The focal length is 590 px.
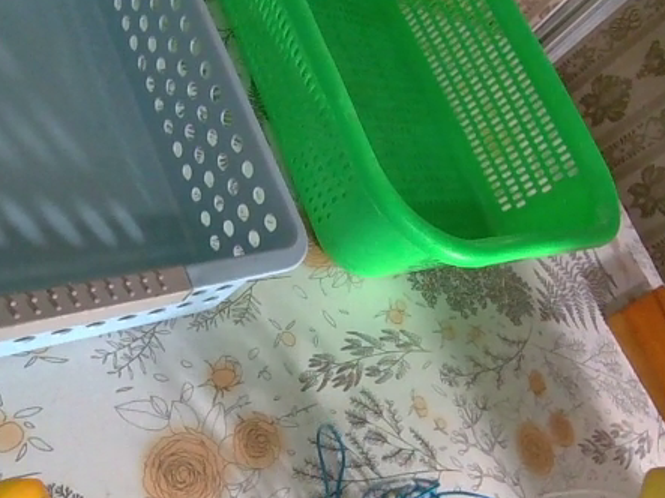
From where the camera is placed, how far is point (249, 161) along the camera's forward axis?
28.4 centimetres

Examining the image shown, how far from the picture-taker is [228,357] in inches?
12.16

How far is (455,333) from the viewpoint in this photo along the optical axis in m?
0.421

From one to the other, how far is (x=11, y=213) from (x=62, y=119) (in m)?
0.067

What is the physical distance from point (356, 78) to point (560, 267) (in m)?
0.257

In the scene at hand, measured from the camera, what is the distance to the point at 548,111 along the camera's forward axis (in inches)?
19.00

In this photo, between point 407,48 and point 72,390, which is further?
point 407,48

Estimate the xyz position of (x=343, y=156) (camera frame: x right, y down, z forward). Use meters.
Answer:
(0.006, -0.051, 0.329)

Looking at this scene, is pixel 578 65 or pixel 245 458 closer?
pixel 245 458

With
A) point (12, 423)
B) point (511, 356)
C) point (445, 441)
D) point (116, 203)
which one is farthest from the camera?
point (511, 356)

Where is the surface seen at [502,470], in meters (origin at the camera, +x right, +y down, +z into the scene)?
(0.114, 0.148, 0.381)

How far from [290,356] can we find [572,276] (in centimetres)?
33.7

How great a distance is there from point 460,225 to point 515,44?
0.163 m

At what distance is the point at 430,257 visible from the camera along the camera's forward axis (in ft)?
1.082

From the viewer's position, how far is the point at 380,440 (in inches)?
13.31

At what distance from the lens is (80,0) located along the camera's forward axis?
0.365 metres

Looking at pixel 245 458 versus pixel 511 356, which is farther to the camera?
pixel 511 356

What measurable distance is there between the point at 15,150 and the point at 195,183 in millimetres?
90

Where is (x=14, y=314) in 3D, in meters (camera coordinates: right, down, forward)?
(-0.099, 0.020, 0.180)

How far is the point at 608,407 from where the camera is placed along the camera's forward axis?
1.590ft

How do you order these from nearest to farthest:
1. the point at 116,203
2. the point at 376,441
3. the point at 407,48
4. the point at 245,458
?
the point at 245,458 < the point at 116,203 < the point at 376,441 < the point at 407,48

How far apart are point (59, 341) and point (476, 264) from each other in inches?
8.31

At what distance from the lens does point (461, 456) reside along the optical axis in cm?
36.6
